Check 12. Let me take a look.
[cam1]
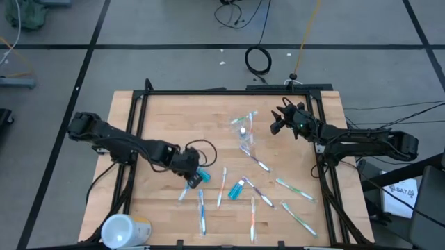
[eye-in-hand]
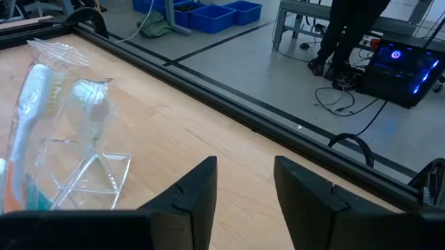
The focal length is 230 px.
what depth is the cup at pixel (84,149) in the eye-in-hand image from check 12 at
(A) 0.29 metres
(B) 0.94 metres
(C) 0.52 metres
A
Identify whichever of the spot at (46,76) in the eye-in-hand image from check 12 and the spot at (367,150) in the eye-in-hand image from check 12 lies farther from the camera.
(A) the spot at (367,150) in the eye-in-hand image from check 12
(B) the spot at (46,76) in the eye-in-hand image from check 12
A
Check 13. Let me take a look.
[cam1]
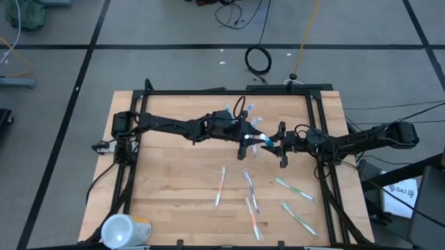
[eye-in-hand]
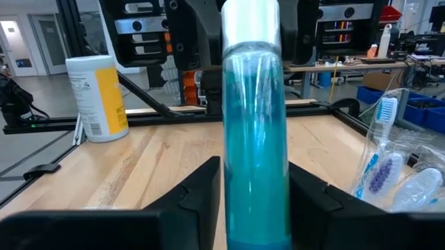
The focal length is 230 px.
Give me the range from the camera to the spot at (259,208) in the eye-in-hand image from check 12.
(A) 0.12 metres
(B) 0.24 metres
B
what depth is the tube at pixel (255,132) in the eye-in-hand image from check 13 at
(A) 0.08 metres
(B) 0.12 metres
A
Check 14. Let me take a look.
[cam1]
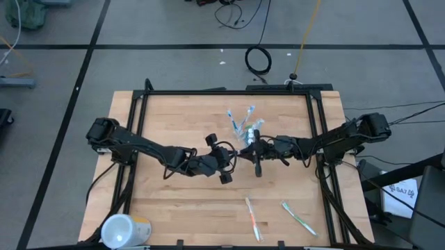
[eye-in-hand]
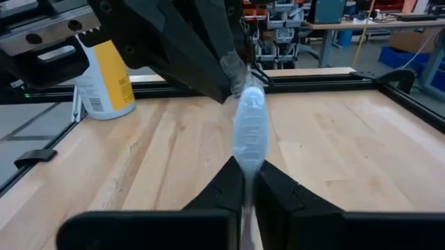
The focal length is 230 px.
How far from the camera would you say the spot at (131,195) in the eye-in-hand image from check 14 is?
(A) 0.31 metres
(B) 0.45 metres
A
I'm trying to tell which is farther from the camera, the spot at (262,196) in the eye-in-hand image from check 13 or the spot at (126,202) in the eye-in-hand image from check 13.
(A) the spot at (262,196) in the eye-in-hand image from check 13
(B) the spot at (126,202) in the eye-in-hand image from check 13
B
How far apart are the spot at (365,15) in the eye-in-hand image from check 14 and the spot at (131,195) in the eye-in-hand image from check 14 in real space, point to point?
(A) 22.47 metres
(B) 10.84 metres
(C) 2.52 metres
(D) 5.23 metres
C
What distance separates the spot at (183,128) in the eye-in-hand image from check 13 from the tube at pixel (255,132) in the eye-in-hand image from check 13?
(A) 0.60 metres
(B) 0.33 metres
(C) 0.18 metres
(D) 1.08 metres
A
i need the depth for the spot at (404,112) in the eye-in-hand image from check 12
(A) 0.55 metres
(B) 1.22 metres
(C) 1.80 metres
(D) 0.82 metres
C
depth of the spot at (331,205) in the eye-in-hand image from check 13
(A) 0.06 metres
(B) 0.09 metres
A
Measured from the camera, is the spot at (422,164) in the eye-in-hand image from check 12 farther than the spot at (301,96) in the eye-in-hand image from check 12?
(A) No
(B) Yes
A
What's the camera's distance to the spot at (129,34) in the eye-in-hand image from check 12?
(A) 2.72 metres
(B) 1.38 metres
A
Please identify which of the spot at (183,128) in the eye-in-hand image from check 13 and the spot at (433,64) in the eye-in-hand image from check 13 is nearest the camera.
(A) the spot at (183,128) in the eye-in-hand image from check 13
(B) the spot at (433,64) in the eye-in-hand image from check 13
A
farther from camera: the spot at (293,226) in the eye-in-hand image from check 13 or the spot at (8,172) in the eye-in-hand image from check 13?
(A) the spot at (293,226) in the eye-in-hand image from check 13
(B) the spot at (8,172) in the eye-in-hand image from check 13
B
